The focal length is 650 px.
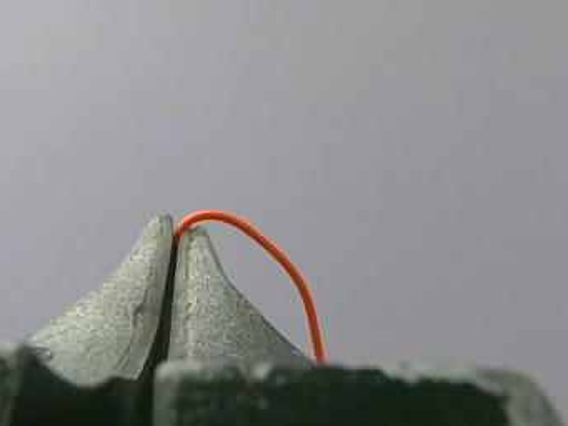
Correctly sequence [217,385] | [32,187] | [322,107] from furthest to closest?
[322,107] > [32,187] > [217,385]

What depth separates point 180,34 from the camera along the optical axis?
2.005 feet

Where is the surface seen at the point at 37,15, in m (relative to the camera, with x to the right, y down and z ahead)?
(-0.239, -0.191, 0.598)

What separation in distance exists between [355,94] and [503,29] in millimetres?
161

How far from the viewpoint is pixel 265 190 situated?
23.91 inches

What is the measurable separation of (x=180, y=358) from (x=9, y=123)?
0.574 m

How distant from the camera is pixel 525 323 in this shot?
619 millimetres

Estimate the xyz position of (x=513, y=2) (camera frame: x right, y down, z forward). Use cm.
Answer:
(22.4, -20.7, 65.1)

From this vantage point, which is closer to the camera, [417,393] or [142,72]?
[417,393]

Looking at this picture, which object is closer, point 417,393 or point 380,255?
point 417,393

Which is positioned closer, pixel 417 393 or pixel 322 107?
pixel 417 393

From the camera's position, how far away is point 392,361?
60.1 cm

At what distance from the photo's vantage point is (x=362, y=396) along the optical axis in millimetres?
34

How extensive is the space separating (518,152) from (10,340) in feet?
1.639

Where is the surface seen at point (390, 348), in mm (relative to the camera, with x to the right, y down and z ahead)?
(93, 119, 603)

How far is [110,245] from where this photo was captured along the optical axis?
586 millimetres

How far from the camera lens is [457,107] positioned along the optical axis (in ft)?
2.083

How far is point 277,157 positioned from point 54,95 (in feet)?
0.719

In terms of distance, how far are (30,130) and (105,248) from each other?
0.133 meters

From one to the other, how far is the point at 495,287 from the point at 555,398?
106 millimetres

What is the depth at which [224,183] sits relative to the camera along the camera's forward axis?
1.979ft

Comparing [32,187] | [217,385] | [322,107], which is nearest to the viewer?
[217,385]

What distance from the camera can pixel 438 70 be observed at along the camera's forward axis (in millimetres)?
636
